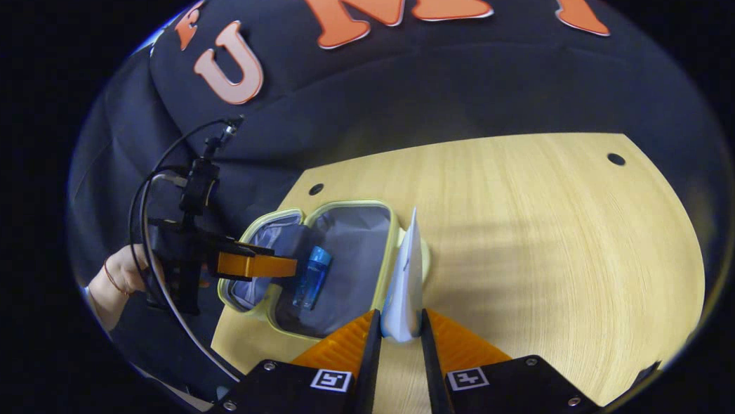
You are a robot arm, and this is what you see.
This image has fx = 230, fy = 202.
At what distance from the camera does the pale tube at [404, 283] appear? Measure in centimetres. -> 12.4 centimetres
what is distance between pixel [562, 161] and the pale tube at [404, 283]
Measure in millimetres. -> 505 millimetres
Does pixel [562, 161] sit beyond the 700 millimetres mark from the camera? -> no
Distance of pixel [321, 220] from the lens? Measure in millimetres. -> 489 millimetres
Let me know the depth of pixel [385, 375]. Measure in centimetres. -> 23.6 centimetres
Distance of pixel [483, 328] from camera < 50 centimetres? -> yes
